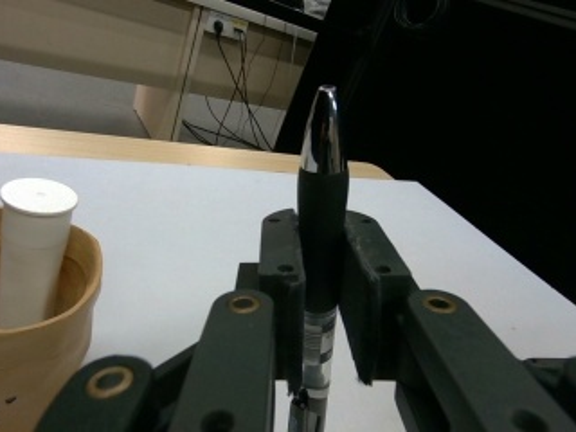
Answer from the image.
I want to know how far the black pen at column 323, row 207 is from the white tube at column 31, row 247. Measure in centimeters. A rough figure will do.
12
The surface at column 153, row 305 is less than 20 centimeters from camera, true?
Nope
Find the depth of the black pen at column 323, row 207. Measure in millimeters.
95
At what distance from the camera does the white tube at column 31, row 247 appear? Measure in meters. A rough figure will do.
0.15
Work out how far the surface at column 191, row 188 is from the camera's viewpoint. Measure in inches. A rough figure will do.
16
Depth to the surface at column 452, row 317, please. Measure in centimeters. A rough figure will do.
7
